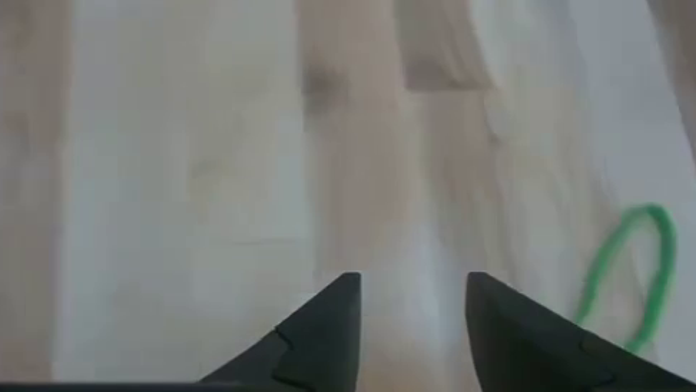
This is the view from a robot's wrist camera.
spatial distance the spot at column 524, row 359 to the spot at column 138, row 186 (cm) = 14.7
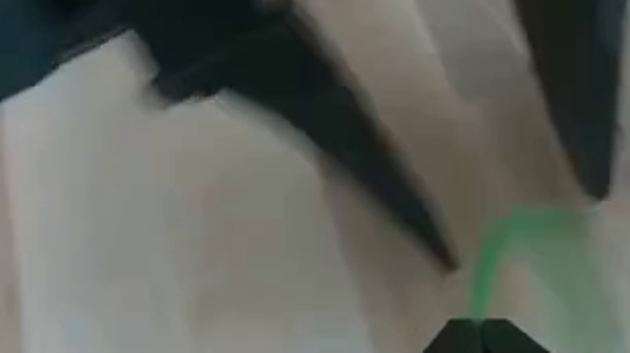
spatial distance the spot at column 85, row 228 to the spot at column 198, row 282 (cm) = 3.9
